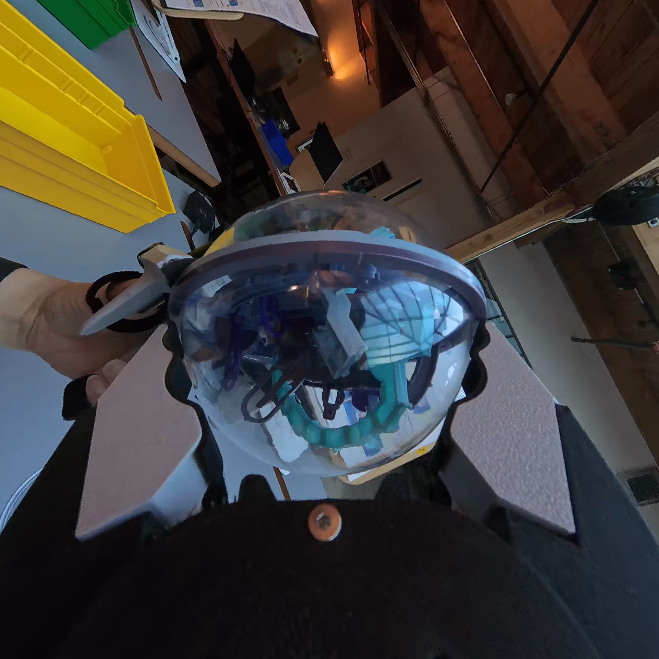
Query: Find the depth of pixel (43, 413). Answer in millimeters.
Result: Roughly 286 mm.
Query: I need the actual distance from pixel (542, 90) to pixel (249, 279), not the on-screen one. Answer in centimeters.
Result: Close to 358.1 cm.
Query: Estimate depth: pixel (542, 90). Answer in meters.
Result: Maybe 2.380 m.
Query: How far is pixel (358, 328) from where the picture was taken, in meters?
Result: I'd say 0.106 m.
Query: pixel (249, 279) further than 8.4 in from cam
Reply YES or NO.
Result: NO
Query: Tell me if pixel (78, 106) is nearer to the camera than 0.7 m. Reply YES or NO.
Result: YES
